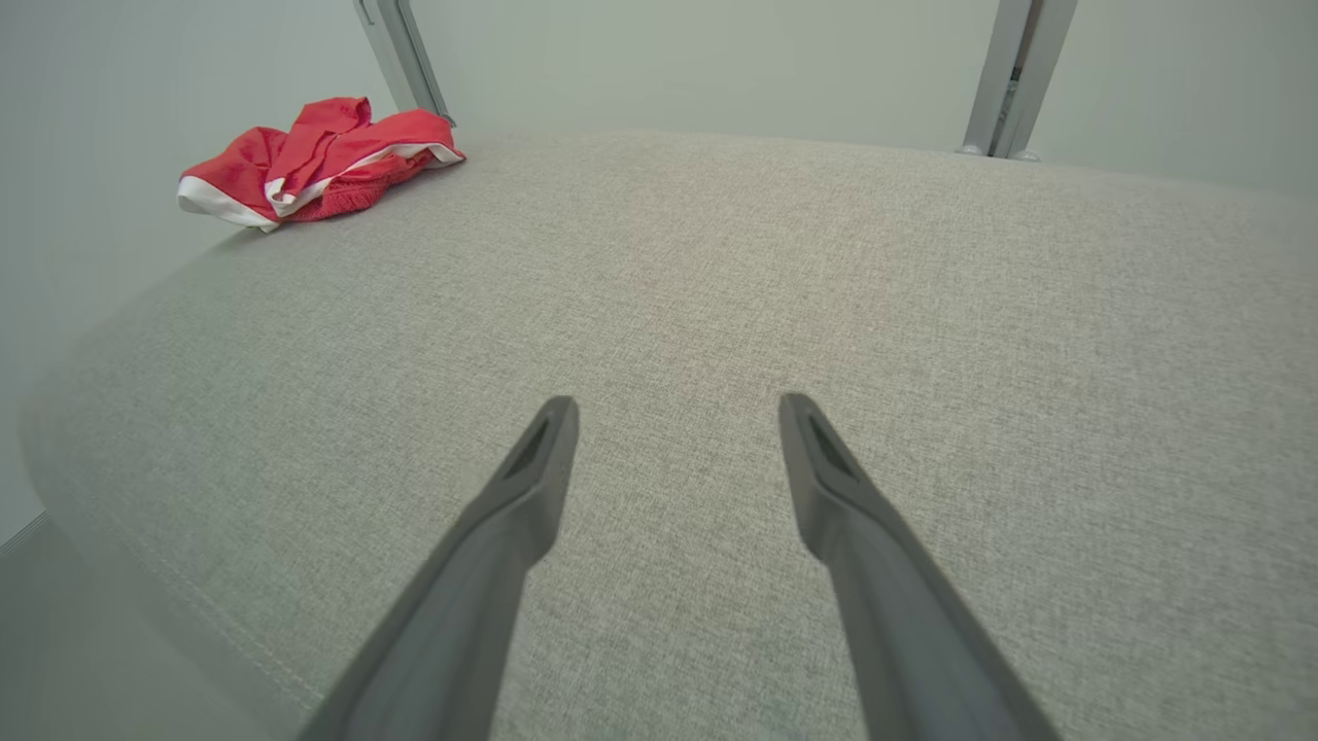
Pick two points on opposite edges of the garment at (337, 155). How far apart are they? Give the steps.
Real size ≈ 21.1 cm
Endpoints: (178, 197), (450, 126)
Size in the image = sqrt((450 - 178)^2 + (197 - 126)^2) = 281 px
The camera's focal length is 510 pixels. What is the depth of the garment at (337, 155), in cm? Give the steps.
Distance from the camera = focal length * real size / size in the image = 510 * 21.1 / 281 = 38.3 cm
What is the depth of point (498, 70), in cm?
95.5
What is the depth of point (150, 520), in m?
0.248
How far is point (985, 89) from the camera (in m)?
0.640
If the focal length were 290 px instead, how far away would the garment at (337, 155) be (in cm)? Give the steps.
Distance from the camera = focal length * real size / size in the image = 290 * 21.1 / 281 = 21.8 cm
